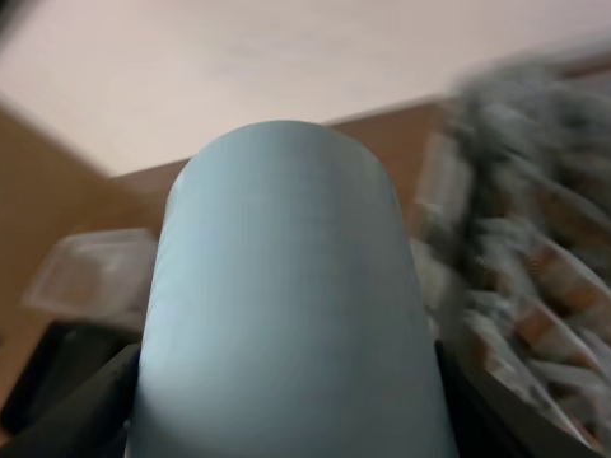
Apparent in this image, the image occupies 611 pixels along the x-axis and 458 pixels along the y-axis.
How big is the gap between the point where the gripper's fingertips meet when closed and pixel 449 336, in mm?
246

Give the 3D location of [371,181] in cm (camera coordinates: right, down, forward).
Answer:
(1.6, -1.1, 10.0)

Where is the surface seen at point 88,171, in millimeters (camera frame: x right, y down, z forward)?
(-542, -145, 1015)

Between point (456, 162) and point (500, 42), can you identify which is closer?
point (456, 162)

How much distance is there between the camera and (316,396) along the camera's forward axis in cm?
6.5

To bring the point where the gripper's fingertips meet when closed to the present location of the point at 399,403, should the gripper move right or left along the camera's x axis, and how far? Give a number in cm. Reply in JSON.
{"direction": "right", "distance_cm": 1.8}

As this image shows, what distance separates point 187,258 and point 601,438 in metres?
0.28

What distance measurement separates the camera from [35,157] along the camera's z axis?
92.7cm

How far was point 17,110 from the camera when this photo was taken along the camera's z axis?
34.15 inches

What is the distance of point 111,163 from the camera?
3.187 feet

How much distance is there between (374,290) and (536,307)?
277 millimetres

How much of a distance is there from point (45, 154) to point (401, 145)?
855 millimetres

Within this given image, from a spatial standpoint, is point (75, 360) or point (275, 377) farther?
point (75, 360)

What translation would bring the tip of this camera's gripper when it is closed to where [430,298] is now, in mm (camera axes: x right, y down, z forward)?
(91, 15, 199)

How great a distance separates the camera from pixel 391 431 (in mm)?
66

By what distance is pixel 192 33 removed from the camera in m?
0.52

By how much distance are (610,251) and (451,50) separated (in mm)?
249

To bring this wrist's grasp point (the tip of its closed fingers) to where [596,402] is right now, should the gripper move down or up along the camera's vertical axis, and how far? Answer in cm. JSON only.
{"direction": "down", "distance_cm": 7.1}

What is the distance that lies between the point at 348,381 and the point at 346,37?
0.45 m

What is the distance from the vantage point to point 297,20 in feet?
1.48

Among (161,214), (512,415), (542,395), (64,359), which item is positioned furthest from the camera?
(161,214)

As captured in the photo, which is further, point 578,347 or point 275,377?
point 578,347

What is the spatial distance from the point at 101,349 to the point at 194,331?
0.61 meters

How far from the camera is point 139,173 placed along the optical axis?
952 mm

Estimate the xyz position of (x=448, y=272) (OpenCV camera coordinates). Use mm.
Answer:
(108, 33, 315)

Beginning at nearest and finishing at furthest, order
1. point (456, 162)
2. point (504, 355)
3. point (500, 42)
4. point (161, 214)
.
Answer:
point (504, 355)
point (456, 162)
point (500, 42)
point (161, 214)

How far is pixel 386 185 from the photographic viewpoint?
0.10 m
